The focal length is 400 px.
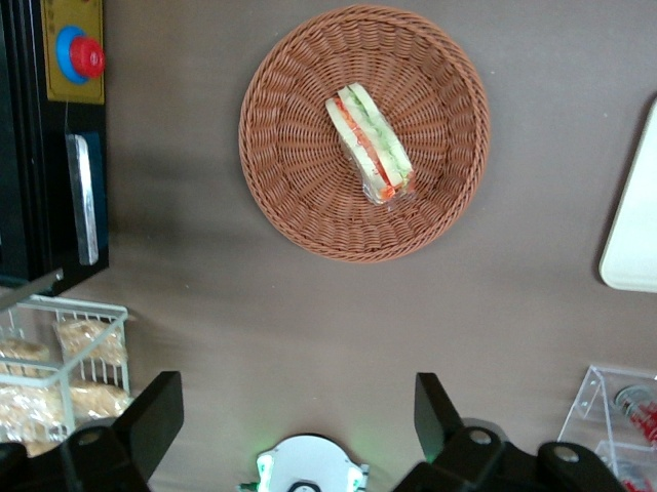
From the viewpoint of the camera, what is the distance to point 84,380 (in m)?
0.66

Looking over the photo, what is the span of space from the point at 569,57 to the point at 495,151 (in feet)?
0.42

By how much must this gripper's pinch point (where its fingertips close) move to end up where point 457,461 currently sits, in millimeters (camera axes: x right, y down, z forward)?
(42, -2, -69)

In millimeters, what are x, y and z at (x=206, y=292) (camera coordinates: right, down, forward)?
(-192, 64, 615)

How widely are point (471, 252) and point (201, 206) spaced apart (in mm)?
387

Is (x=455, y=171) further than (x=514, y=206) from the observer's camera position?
No

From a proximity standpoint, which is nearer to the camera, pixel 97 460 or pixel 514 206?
pixel 97 460

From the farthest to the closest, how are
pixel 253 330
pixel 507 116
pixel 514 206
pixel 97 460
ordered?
pixel 253 330 → pixel 514 206 → pixel 507 116 → pixel 97 460

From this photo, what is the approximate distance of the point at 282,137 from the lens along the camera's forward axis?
51.6 centimetres

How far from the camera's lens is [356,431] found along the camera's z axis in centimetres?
68.7

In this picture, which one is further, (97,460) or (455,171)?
(455,171)

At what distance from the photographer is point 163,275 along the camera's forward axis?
610 mm

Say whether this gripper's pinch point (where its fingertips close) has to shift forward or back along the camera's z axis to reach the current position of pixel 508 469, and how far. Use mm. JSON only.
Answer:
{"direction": "back", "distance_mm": 65}

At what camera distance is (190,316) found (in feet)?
2.08

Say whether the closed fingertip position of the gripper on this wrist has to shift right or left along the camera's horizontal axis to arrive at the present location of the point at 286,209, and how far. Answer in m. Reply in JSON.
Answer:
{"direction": "left", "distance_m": 0.046}

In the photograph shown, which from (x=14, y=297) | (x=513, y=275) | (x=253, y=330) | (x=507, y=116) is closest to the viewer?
(x=14, y=297)

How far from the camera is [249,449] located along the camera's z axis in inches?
28.48

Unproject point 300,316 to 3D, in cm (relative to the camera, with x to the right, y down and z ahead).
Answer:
(-4.8, 10.0, 61.7)

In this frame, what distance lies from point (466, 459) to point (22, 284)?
0.52 meters

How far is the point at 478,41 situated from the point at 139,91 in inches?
16.90

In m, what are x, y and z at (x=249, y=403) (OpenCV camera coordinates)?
(-0.140, 0.263, 0.686)

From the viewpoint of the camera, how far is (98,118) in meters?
0.50

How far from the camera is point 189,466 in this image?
2.467 ft

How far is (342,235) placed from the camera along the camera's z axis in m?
0.54

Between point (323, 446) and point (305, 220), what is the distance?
0.39 meters

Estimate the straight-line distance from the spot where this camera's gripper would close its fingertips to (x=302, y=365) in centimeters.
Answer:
50.5

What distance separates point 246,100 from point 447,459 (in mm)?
450
